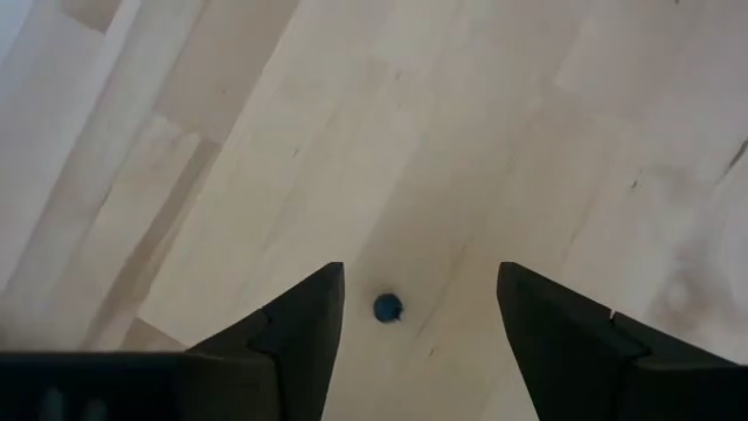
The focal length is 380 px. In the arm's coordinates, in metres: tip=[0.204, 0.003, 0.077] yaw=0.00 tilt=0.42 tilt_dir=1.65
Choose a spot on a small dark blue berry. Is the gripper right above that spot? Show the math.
Small dark blue berry: pixel (388, 304)
Where the gripper would land: (403, 263)
Error right in the picture: about -0.008 m
Error up in the picture: about -0.020 m
Picture right, in the arm's axes = (cos(yaw), sin(yaw)) = (cos(0.00), sin(0.00)) = (1.000, 0.000)
Picture up, in the arm's axes = (-sin(yaw), cos(yaw)) = (0.000, 1.000)
Move = error right * picture right + error up * picture up = -0.008 * (1.000, 0.000) + (-0.020) * (0.000, 1.000) = (-0.008, -0.020) m
Goal = tip + move = (0.204, 0.003) + (-0.008, -0.020) = (0.196, -0.017) m
Length of the move = sqrt((-0.008)^2 + (-0.020)^2) = 0.022 m
Lined up (within 0.02 m)? 0.022 >= 0.02, so no
